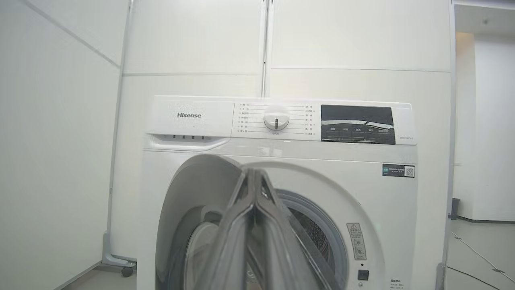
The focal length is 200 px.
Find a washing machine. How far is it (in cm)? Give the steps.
Location: (330, 147)
Opposite edges: (141, 192), (416, 199)
Span in the image = √((416 − 141)² + (199 − 192)²) = 275 px
Actual span ≈ 50.9 cm
Depth = focal length × actual span ÷ span in the image = 200 × 50.9 ÷ 275 = 37.0 cm
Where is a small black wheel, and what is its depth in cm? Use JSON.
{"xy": [127, 271], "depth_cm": 93.5}
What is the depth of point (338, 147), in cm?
33.7
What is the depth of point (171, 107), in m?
0.36
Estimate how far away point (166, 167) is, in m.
0.36
